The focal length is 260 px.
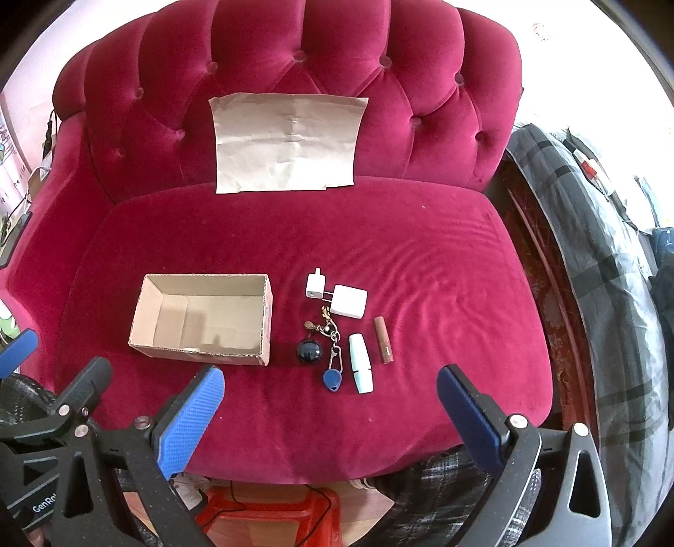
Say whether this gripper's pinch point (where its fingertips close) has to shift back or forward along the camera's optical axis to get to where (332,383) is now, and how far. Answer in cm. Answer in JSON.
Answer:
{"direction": "forward", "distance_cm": 22.2}

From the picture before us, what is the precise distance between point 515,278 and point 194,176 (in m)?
0.781

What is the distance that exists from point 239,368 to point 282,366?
0.214 ft

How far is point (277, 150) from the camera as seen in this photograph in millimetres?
487

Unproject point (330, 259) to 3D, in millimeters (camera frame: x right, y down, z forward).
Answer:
(-5, -55, 449)

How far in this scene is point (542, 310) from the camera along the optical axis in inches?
23.79

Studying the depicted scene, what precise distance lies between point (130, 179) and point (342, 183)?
0.554 m

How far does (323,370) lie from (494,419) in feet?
1.038

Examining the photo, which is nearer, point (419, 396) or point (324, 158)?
point (419, 396)

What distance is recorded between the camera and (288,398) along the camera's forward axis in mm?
344

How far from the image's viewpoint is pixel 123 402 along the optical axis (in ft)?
0.975

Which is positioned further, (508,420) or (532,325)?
(532,325)

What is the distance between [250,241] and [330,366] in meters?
0.264

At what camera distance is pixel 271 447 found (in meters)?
0.313

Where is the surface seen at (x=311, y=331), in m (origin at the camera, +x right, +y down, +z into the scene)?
(-0.034, 0.062, 0.391)

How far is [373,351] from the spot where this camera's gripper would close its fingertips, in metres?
0.269

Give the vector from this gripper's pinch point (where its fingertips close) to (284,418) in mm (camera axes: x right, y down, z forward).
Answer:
(-70, 145, 202)

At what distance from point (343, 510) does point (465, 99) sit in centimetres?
110.3

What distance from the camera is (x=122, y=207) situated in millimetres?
485

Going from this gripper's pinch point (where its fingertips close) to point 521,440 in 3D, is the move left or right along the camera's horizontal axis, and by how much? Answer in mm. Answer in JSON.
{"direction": "right", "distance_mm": 57}

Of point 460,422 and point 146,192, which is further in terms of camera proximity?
point 146,192

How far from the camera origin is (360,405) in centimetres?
34.8

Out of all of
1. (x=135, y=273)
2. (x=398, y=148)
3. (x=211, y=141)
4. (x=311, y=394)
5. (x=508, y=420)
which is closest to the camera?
(x=508, y=420)

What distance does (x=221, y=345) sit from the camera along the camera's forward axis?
364 mm

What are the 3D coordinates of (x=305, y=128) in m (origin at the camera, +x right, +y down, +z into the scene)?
(-0.058, -0.334, 0.455)

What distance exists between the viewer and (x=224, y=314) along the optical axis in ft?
1.269

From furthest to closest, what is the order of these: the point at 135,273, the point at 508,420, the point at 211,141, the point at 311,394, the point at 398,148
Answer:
the point at 398,148
the point at 211,141
the point at 135,273
the point at 311,394
the point at 508,420
